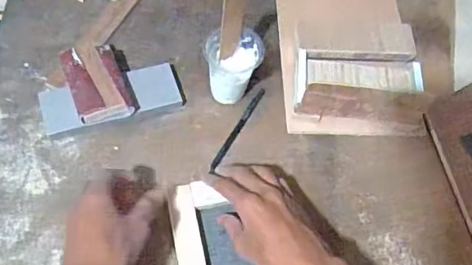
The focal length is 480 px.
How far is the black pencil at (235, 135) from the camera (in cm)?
61.4
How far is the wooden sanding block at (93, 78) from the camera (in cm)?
59.7
